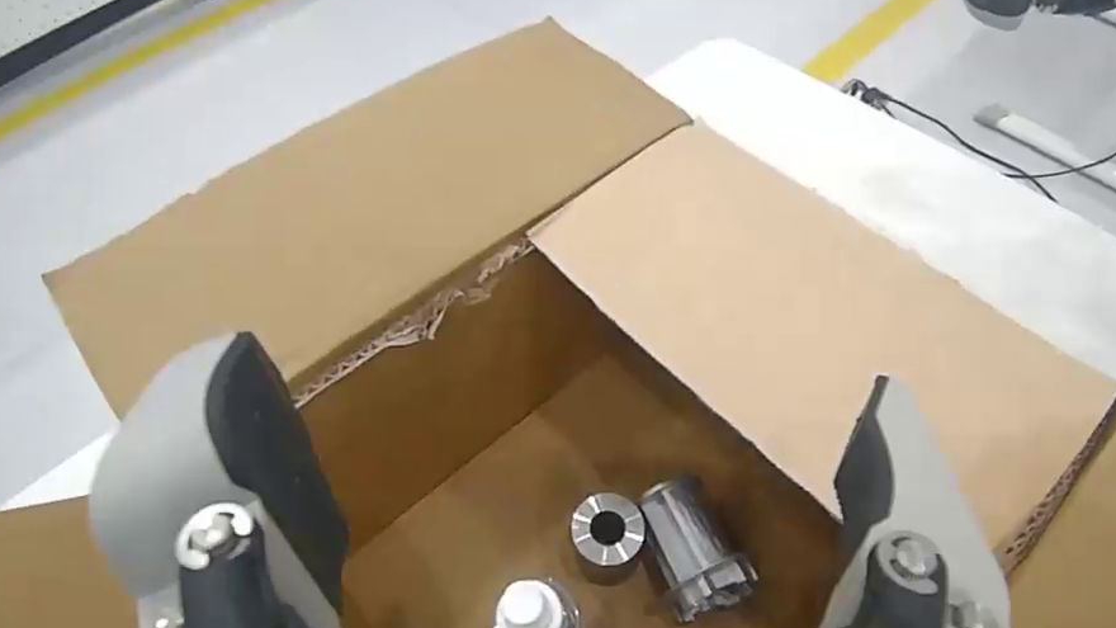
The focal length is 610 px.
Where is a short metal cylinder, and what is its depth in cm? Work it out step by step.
Position in the image: (703, 572)
Opposite edges: (672, 480), (719, 608)
Size in the image = sqrt((719 - 672)^2 + (608 - 480)^2) = 136 px
Actual size ≈ 6.9 cm
Distance from the camera = focal length * actual size / size in the image = 610 * 6.9 / 136 = 30.9 cm
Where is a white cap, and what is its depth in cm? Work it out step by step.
Position in the image: (529, 609)
Opposite edges: (496, 617), (563, 617)
Size in the image = 563 - 496 = 67 px
Actual size ≈ 2.6 cm
Distance from the camera = focal length * actual size / size in the image = 610 * 2.6 / 67 = 23.7 cm
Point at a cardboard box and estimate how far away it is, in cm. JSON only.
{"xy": [529, 288], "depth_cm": 32.6}
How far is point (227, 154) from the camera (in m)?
1.56
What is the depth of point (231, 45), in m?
1.81
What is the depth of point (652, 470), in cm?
38.2
